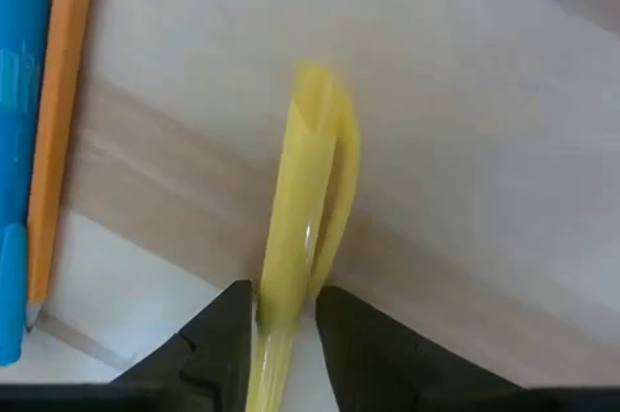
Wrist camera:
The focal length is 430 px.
Query: Going straight to the blue pen at (13, 12) from the yellow marker at (303, 241), does the wrist move toward the image's left or right side?
Result: left
Query: In a horizontally flipped copy of this photo, which side of the orange pencil at (56, 67) would the yellow marker at (303, 241) be on: right or left?
Result: left
